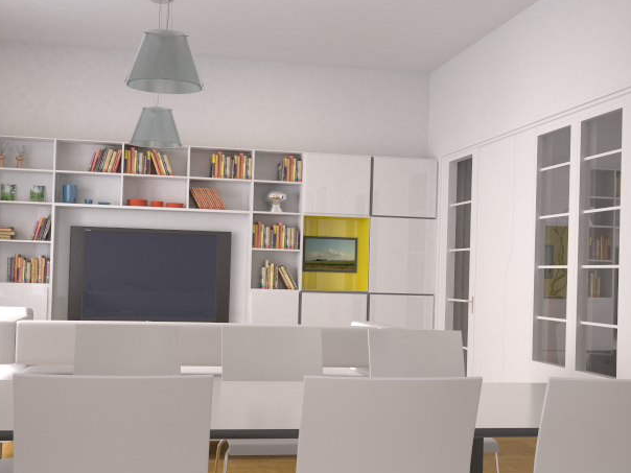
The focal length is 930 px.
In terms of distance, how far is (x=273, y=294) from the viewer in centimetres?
971

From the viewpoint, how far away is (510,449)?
6.42 metres

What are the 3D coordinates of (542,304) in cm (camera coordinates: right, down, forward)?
(184, 55, 747)

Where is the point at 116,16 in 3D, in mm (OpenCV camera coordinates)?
(-1823, -2019, 8562)

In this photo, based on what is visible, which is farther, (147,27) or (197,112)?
(197,112)

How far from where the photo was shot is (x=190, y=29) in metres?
8.96

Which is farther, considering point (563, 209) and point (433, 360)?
point (563, 209)

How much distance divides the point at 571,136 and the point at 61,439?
5.53 meters

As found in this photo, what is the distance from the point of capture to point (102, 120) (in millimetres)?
9830

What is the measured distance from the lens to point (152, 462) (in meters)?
2.29

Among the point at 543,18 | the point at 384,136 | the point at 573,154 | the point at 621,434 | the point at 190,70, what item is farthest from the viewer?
the point at 384,136

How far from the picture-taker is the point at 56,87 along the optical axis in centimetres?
975

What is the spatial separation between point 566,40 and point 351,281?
13.0ft

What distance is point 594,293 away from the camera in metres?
6.62

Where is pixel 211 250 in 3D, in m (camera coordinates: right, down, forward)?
(-1.10, 0.14, 9.83)

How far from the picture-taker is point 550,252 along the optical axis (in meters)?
7.37

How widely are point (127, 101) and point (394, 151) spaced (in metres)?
2.96

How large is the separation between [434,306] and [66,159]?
420cm

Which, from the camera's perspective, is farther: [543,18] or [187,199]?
[187,199]

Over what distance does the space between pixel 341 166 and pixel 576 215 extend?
11.5 feet

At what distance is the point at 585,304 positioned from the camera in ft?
22.1

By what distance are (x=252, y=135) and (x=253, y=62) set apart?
799 mm

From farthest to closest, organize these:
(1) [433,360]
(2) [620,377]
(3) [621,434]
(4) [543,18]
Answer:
(4) [543,18]
(2) [620,377]
(1) [433,360]
(3) [621,434]
